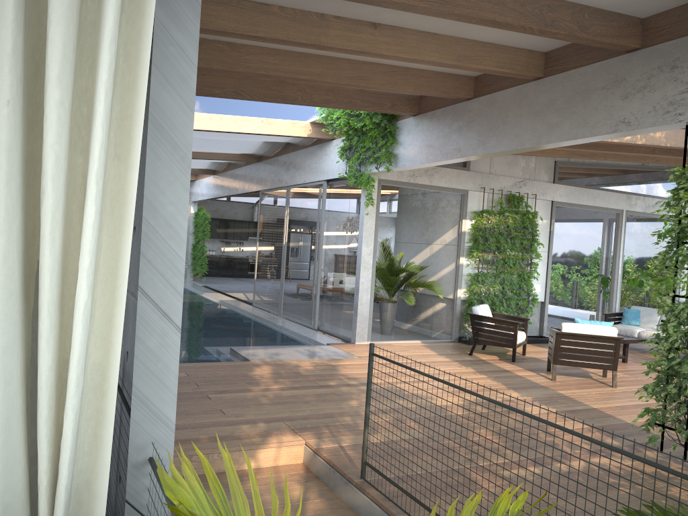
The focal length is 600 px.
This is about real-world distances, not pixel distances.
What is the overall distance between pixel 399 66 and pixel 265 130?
3.82 metres

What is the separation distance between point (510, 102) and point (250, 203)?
61.2 ft

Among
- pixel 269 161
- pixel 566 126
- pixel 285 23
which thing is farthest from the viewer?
pixel 269 161

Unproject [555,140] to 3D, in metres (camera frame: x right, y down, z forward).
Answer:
(2.10, -1.17, 5.93)

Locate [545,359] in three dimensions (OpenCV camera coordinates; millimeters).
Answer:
(3134, 1570, 9249)

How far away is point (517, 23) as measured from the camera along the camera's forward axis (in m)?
4.51

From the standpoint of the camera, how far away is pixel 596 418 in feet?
19.5

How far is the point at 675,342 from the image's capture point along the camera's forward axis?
480 cm

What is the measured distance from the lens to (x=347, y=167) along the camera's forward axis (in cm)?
978

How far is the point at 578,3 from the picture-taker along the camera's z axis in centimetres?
478

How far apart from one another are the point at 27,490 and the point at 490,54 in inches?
214

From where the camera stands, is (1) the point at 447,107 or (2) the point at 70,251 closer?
(2) the point at 70,251

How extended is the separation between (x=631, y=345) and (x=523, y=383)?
5.37m

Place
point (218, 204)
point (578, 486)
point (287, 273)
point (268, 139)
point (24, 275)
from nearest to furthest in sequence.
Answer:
point (24, 275) < point (578, 486) < point (268, 139) < point (287, 273) < point (218, 204)

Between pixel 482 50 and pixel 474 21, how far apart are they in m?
1.41

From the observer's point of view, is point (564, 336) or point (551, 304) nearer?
point (564, 336)

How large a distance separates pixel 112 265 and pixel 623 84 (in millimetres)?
4969

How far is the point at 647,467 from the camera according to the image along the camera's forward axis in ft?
15.0

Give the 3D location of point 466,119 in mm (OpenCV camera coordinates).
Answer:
(1484, -1670, 7209)

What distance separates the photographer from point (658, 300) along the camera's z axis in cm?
492

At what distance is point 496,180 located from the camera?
1057cm

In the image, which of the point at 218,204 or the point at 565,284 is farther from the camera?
the point at 218,204

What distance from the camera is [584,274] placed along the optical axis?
38.6 ft
